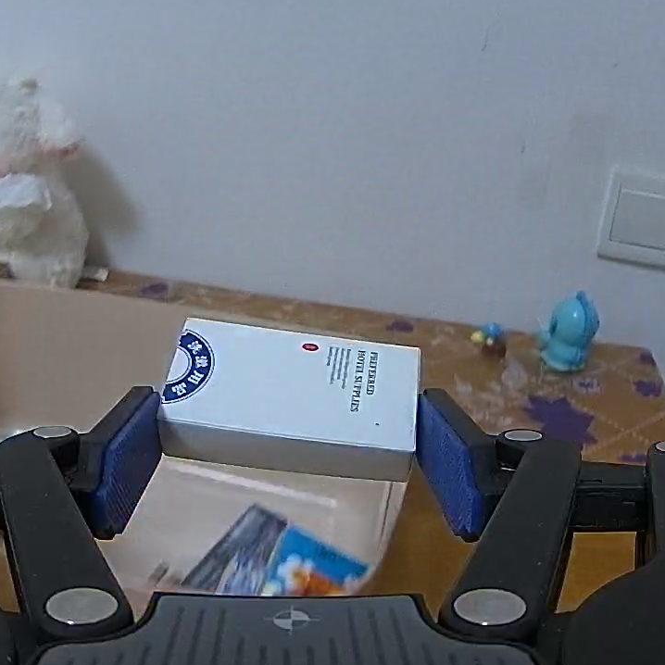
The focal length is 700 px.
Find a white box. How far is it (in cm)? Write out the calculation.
Location: (250, 395)
Opposite edges: (281, 469), (300, 332)
Apparent span = √((300 - 281)² + (469 - 332)²) = 138 px
Actual span ≈ 2.9 cm
Distance from the camera = focal length · actual span / apparent span = 700 · 2.9 / 138 = 14.7 cm
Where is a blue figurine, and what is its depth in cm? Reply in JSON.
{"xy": [564, 341], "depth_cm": 57.7}
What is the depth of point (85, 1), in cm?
65.0
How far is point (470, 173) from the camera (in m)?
0.625
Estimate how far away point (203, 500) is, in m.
0.413
